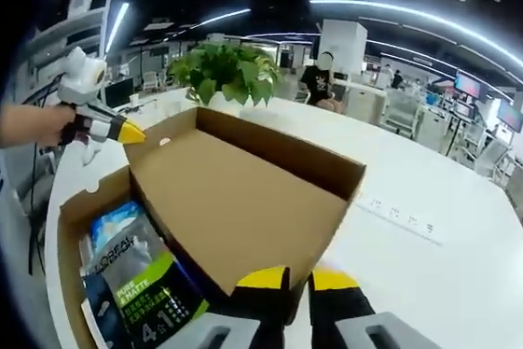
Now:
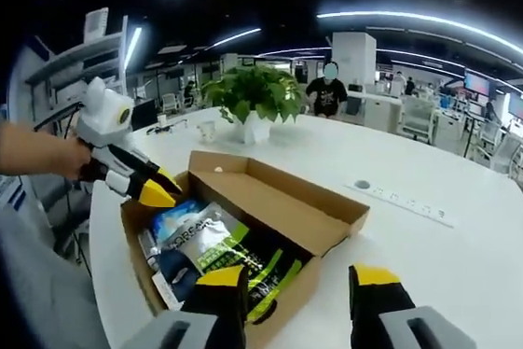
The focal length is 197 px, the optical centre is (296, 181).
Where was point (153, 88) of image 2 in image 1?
[136, 65]
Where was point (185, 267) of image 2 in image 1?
[106, 300]
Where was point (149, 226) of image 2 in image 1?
[90, 231]
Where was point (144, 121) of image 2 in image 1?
[118, 101]
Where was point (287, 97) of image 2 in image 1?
[261, 78]
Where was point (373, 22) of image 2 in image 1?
[367, 13]
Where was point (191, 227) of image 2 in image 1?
[117, 245]
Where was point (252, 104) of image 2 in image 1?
[218, 83]
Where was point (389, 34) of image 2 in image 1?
[381, 27]
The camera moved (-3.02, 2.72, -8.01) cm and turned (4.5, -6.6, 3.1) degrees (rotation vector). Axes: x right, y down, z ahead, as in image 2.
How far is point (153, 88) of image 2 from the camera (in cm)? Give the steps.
Same point in image 1: (136, 65)
Lens distortion: too large to triangulate
Estimated depth: about 470.7 cm
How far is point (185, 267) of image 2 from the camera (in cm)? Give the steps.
Same point in image 1: (106, 300)
Lens distortion: too large to triangulate
Estimated depth: about 17.5 cm
